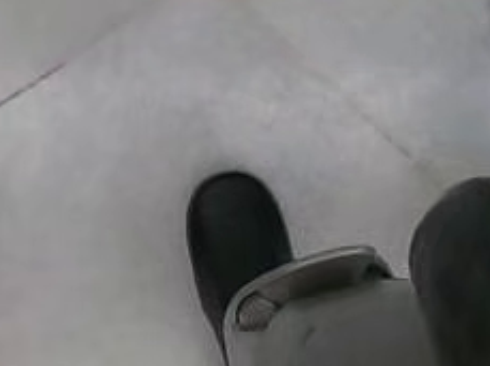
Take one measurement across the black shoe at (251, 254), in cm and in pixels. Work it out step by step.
Actual size ≈ 6.8 cm
Edge pixels: (192, 269), (290, 245)
Size in the image = √((290 - 192)² + (269 - 245)²) = 101 px
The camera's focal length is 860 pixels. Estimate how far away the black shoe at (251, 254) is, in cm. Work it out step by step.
Depth = focal length × actual size / size in the image = 860 × 6.8 / 101 = 57.9 cm
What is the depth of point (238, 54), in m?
0.590
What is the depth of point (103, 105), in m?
0.596
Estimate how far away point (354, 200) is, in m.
0.596
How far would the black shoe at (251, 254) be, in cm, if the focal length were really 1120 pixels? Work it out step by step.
Depth = focal length × actual size / size in the image = 1120 × 6.8 / 101 = 75.4 cm
